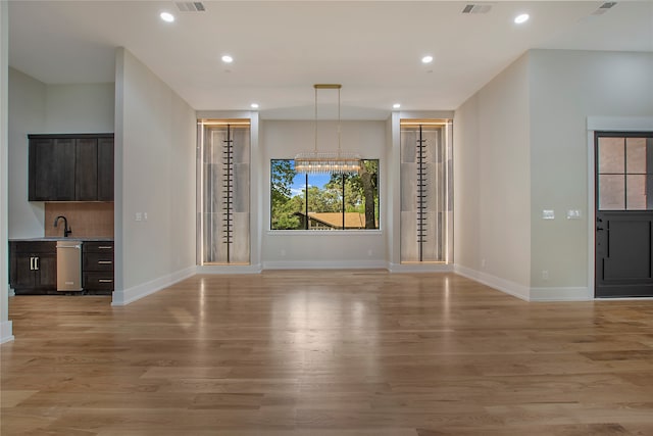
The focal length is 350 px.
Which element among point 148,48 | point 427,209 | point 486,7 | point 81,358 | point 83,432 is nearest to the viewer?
point 83,432

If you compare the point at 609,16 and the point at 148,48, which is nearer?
the point at 609,16

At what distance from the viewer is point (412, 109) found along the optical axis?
801cm

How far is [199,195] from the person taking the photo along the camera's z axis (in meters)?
8.12

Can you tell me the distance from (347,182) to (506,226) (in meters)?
4.24

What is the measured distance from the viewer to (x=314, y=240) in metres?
8.77

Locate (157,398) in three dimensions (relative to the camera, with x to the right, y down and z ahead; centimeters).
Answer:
(-109, 116, 227)

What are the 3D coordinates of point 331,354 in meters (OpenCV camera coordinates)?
(0.04, 1.17, 3.02)

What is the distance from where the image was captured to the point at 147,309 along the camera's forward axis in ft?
15.2

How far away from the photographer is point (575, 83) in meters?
5.14

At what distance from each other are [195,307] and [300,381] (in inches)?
108

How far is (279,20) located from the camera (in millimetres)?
4250

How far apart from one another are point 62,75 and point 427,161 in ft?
24.0

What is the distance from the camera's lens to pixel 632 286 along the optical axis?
5211mm

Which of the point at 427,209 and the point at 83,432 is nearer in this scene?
the point at 83,432

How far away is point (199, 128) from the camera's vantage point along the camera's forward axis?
819 cm

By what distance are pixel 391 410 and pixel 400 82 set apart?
18.3 ft

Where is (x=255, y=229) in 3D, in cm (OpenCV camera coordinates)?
(-160, 25, 799)

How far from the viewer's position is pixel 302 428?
6.40 feet

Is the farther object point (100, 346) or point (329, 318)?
point (329, 318)

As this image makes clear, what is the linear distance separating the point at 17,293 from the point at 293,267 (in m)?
5.11

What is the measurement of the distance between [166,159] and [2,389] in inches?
183

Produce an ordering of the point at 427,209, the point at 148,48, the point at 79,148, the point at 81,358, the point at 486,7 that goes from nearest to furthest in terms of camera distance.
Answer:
the point at 81,358 < the point at 486,7 < the point at 148,48 < the point at 79,148 < the point at 427,209
